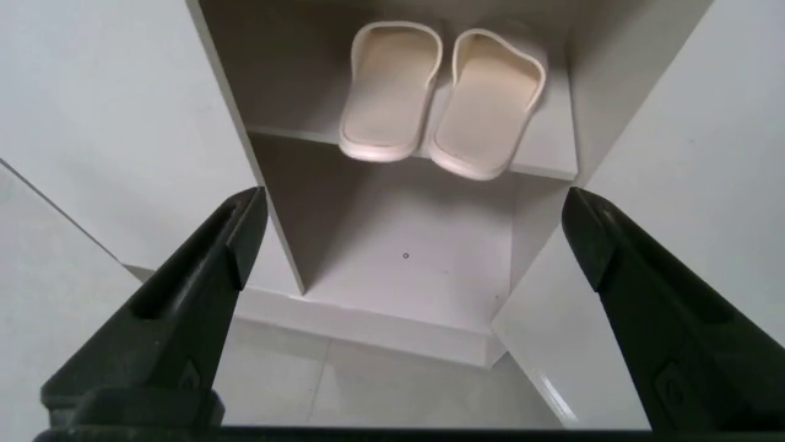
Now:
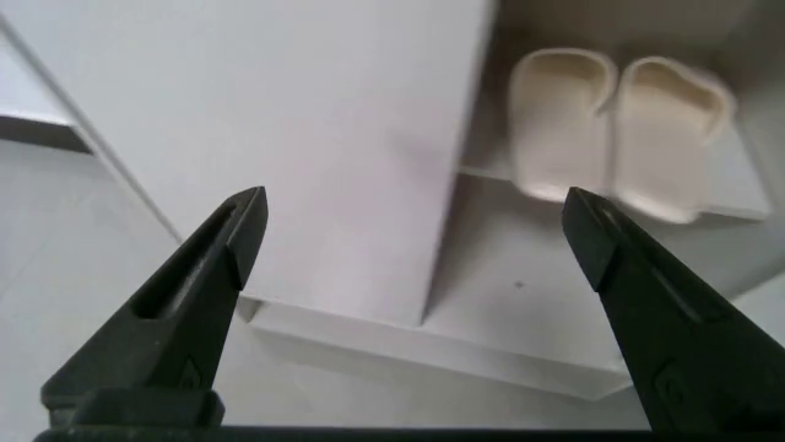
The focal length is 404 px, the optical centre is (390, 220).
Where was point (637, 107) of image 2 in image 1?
[474, 78]
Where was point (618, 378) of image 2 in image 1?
[502, 346]
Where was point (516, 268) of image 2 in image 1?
[404, 240]
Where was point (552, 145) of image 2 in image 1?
[381, 111]
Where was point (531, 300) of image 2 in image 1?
[414, 269]
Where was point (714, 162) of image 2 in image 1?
[537, 128]
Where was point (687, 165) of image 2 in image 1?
[504, 129]
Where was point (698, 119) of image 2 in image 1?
[525, 88]
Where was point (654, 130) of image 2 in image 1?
[481, 98]
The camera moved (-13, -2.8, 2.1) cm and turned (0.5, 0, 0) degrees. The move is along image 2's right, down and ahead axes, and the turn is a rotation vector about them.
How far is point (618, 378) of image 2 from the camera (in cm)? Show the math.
Same point in image 1: (502, 346)
Lens distortion: small
Corrected for the turn = (502, 346) rotated by (-0.5, 0, 0) degrees = (502, 350)
Parallax in x = 502 - 618 = -116 px
Pixels from centre = 502 - 390 = 112 px
Depth = (focal length * move right - pixels from centre * move ahead) / parallax = (404 * (-13) - 112 * 2.1) / (-116) = (-5252 - 235.2) / (-116) = -5487.2 / (-116) = 47.3 cm
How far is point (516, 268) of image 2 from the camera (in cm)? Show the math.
Same point in image 1: (404, 240)
Lens distortion: small
Corrected for the turn = (404, 240) rotated by (-0.5, 0, 0) degrees = (404, 244)
Parallax in x = 404 - 516 = -112 px
Pixels from centre = 404 - 390 = 14 px
Depth = (focal length * move right - pixels from centre * move ahead) / parallax = (404 * (-13) - 14 * 2.1) / (-112) = (-5252 - 29.4) / (-112) = -5281.4 / (-112) = 47.2 cm
